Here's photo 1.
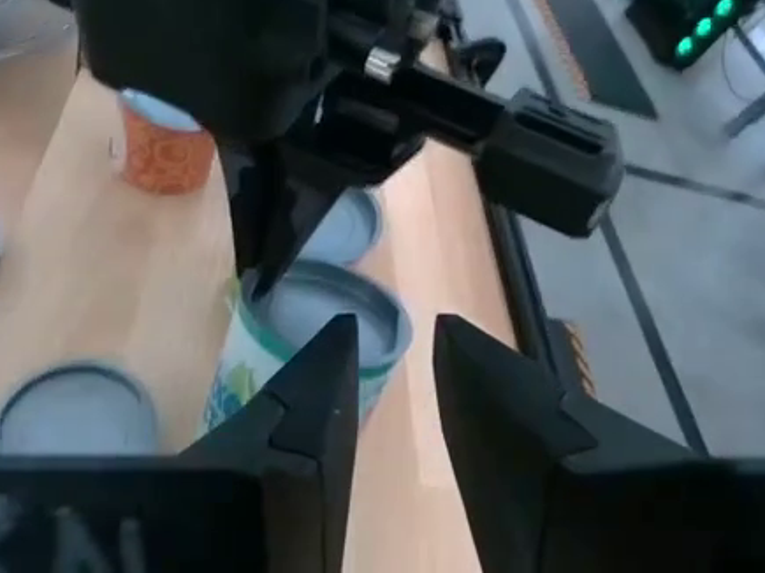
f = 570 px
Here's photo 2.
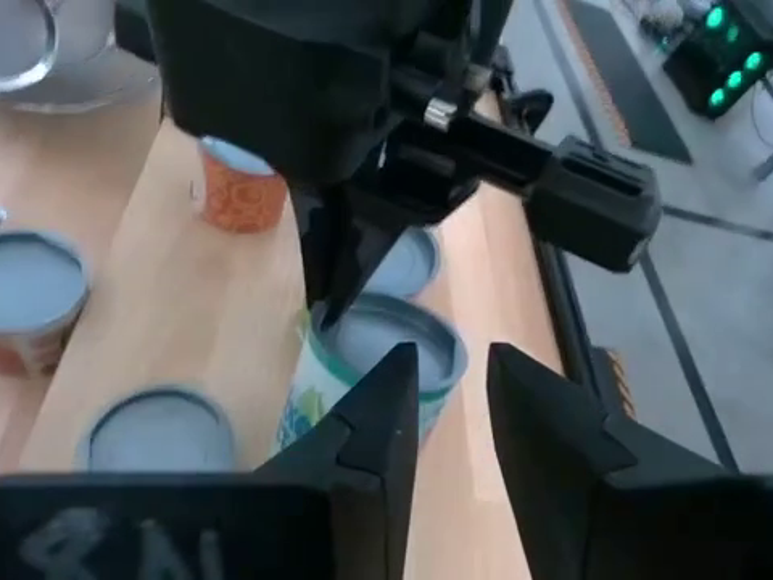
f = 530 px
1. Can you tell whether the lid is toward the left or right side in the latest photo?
Left
